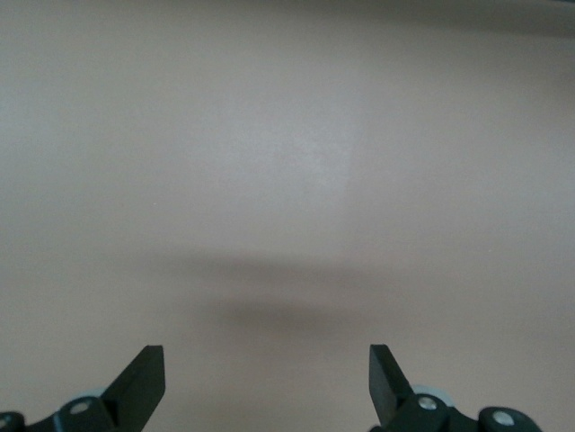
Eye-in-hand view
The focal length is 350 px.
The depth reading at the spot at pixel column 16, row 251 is 48.7 centimeters.
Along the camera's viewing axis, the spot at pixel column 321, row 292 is 50.5 centimeters out.
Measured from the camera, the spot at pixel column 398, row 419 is 9.8 centimeters away.
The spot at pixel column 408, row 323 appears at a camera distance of 50.9 centimeters.
